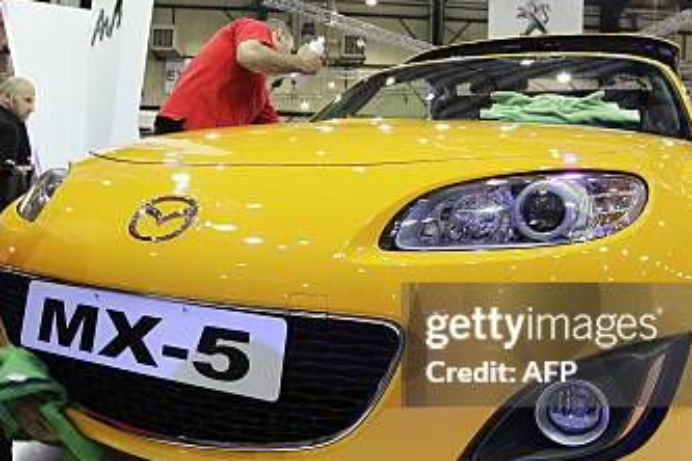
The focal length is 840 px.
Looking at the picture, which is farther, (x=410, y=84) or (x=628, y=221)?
(x=410, y=84)

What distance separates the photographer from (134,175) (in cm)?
156

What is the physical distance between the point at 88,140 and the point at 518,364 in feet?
12.1

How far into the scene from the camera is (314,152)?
61.1 inches

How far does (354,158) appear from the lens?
1.48 m

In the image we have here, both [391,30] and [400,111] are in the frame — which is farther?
[391,30]

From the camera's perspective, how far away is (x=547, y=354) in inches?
47.5

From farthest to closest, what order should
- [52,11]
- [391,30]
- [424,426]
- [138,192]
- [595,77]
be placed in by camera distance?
[391,30]
[52,11]
[595,77]
[138,192]
[424,426]

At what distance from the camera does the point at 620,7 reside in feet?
62.2

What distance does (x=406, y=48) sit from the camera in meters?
18.6

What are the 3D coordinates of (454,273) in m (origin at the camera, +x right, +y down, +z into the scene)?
(0.15, 0.06, 1.20)

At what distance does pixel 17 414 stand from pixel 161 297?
39 centimetres

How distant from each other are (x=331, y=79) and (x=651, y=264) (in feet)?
61.9

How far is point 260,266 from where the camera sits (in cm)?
124

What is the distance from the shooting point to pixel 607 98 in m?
2.35

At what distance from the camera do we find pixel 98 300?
1360 mm

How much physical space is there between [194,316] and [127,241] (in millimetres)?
188

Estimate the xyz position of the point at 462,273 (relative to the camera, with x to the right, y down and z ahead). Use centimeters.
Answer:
(16, 6, 120)

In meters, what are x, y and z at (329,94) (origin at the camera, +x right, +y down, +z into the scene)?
(-0.41, -3.26, 20.04)

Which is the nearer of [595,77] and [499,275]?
[499,275]

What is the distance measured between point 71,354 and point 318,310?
1.54 ft

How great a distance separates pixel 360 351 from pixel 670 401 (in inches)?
17.7

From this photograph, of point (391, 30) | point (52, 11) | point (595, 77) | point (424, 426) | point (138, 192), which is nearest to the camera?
point (424, 426)
